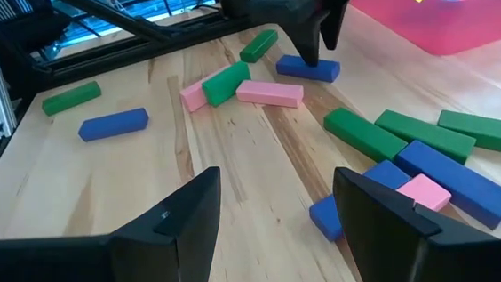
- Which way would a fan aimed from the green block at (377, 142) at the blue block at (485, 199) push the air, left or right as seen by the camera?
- Right
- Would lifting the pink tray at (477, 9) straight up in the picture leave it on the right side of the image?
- Yes
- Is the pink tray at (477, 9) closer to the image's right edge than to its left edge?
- Yes
